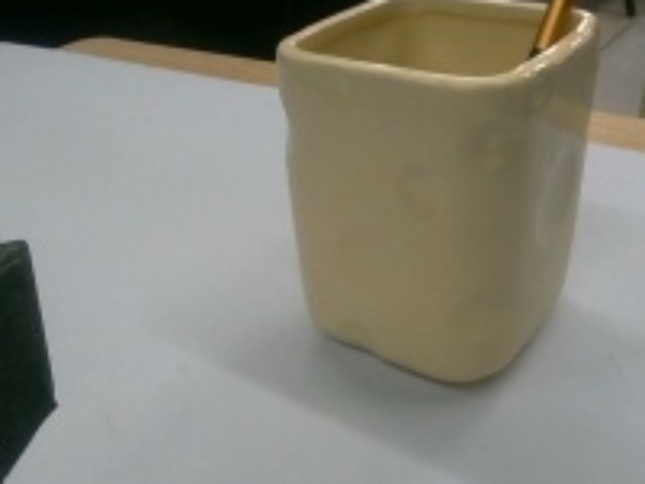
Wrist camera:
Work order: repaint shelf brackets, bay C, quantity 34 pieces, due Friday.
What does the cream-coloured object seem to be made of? It seems to be made of glazed ceramic.
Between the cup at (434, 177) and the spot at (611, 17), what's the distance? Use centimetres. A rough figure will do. 326
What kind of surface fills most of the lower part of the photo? It is a flat, pale grey-blue surface that looks like a tabletop covering.
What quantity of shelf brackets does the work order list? 34 pieces
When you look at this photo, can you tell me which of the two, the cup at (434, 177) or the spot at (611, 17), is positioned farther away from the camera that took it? spot at (611, 17)
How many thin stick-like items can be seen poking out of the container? Just one
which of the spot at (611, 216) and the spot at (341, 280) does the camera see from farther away spot at (611, 216)
